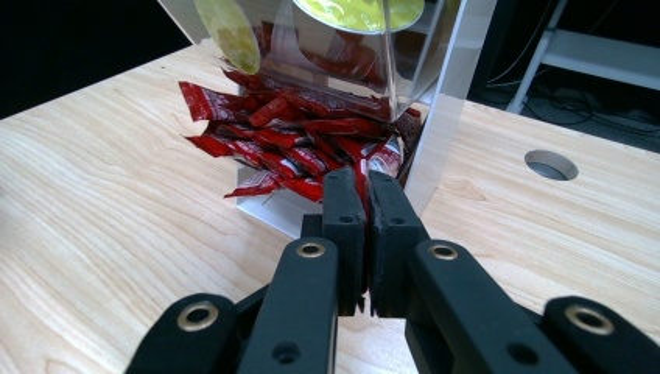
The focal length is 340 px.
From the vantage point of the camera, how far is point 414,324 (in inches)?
3.01

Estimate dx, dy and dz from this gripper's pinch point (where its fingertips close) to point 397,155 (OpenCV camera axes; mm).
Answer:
(28, -24, 70)

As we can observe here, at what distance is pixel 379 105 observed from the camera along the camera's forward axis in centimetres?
15.3

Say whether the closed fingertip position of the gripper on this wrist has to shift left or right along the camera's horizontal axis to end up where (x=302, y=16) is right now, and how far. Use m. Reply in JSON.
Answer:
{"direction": "left", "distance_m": 0.019}

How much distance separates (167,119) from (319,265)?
1.278 feet

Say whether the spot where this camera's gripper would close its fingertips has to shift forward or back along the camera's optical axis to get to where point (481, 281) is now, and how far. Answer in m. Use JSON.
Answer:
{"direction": "back", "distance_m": 0.050}

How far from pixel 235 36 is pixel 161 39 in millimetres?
1023

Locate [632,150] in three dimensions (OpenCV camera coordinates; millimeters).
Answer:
(328, -39, 363)

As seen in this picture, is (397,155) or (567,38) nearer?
(397,155)

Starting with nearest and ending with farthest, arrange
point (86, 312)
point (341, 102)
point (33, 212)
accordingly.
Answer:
1. point (341, 102)
2. point (86, 312)
3. point (33, 212)

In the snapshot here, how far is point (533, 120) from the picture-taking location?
403 mm

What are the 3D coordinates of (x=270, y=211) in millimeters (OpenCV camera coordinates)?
(-50, 21, 288)

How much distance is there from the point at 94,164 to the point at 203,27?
240mm

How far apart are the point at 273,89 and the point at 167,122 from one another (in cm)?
26.4

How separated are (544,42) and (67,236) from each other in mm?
1732

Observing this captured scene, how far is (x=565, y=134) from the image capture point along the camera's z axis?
38.4cm

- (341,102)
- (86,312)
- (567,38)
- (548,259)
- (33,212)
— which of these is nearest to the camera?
(341,102)

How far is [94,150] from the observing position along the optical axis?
0.349 metres

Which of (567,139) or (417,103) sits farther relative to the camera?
(567,139)

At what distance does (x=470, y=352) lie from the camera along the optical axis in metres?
0.050

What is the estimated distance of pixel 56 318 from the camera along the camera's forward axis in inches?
8.64

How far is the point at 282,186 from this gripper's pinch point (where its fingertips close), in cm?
7.1

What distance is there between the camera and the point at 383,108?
6.01 inches

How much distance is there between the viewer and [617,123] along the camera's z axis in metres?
1.599

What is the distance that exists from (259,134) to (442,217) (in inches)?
6.92

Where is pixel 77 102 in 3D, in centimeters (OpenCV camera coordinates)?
(-31.7, -10.6, 42.1)

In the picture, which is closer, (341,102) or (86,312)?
(341,102)
